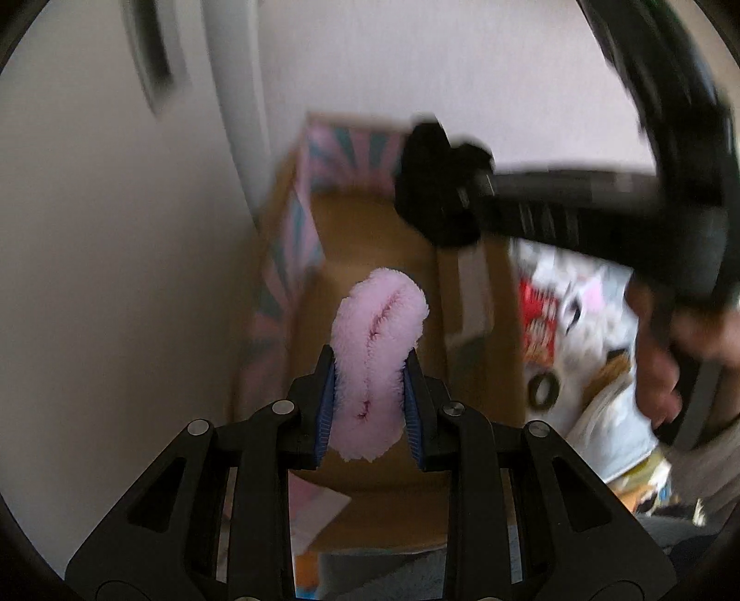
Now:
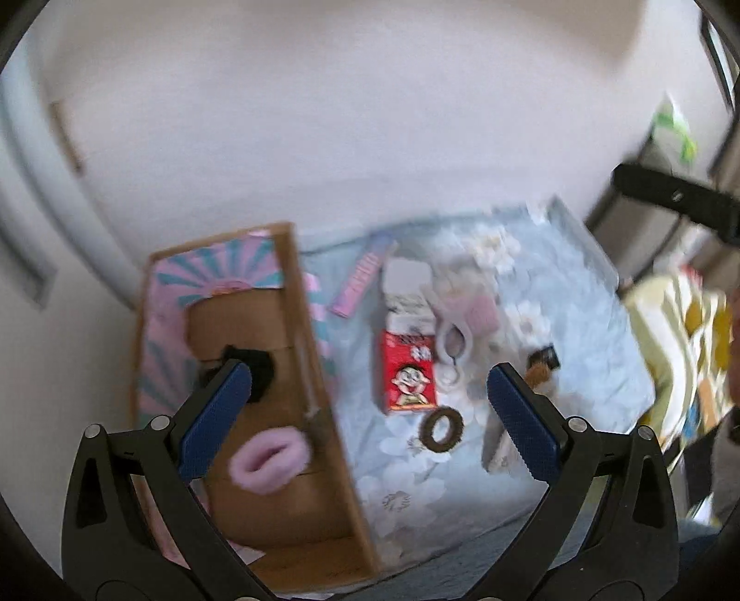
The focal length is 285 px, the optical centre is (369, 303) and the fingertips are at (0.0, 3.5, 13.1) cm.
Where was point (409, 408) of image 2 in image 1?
[533, 359]
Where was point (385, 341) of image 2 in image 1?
[524, 291]
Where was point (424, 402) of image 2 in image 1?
[545, 358]
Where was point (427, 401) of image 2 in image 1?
[547, 358]
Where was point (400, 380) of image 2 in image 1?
[532, 330]
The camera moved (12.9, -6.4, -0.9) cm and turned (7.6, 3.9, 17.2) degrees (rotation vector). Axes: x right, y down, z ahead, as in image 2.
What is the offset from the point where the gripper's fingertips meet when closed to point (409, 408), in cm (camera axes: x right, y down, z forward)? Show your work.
In image 1: (533, 359)
Lens distortion: too large to triangulate
Depth ≈ 27.2 cm
Right of the camera ≈ 4.1 cm
Down from the camera ≈ 10.6 cm
From the fingertips = (right, down, depth) − fingertips = (4.1, 10.6, 27.2) − (0.0, 3.5, 13.1) = (4.1, 7.1, 14.1) cm
Between the fingers? no
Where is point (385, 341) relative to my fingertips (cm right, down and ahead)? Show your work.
In image 1: (524, 291)
Lens distortion: too large to triangulate
Depth ≈ 30.7 cm
Right of the camera = (x − centre x) × depth ÷ focal length = (385 − 369) × 30.7 ÷ 285 = 1.7 cm
Down from the camera = (y − centre y) × depth ÷ focal length = (341 − 303) × 30.7 ÷ 285 = 4.1 cm
From the fingertips = (right, down, depth) − fingertips = (1.7, 4.1, 30.7) − (0.0, 3.5, 13.1) = (1.7, 0.6, 17.6) cm
Between the fingers? no
